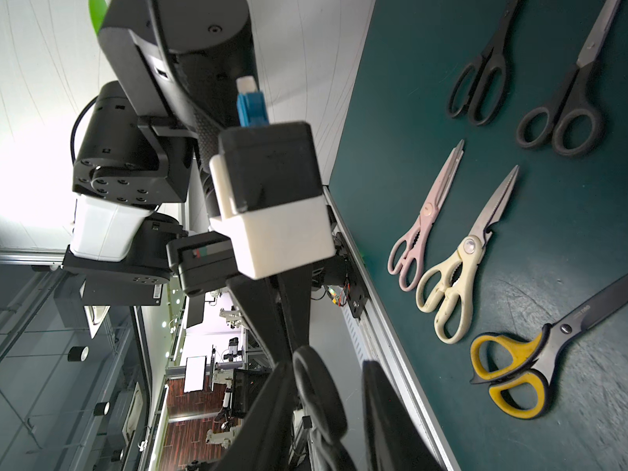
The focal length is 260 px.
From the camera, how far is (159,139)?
0.185 metres

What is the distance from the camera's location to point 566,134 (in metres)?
0.211

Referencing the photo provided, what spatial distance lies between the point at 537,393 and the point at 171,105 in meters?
0.339

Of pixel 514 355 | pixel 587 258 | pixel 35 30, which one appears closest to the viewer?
pixel 587 258

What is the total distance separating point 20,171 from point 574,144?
1.022 meters

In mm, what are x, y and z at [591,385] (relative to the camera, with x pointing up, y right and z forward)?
(-98, 195, 185)

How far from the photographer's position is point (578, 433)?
190mm

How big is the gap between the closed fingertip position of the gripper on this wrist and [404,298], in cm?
31.5

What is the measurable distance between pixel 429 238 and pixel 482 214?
80 mm

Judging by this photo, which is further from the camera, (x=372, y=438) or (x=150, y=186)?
(x=150, y=186)

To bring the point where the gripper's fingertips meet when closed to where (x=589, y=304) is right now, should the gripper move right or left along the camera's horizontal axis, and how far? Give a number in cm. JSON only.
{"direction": "right", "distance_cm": 19.7}

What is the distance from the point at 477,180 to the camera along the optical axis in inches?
11.22

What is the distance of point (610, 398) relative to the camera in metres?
0.176

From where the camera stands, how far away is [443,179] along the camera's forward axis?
32.4cm

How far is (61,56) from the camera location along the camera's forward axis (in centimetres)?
51.6

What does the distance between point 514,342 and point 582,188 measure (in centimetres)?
12.9

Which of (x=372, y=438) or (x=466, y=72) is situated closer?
(x=372, y=438)

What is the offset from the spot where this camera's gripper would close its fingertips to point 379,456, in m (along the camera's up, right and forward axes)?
(-0.007, 0.017, -0.023)

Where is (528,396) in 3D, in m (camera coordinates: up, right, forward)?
(-0.126, 0.180, 0.222)

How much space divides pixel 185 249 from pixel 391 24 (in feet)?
1.775

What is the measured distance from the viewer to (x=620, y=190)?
0.179 m

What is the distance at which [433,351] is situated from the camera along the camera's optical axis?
0.324 meters

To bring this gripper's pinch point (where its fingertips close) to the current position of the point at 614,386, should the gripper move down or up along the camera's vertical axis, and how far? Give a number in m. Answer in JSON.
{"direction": "down", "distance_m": 0.044}

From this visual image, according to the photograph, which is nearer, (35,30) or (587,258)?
(587,258)

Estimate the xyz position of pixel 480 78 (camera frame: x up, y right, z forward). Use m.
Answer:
(0.162, 0.183, 0.287)

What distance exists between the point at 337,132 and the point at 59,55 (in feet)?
1.994

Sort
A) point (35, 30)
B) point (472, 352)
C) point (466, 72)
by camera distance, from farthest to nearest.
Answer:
point (35, 30) → point (466, 72) → point (472, 352)
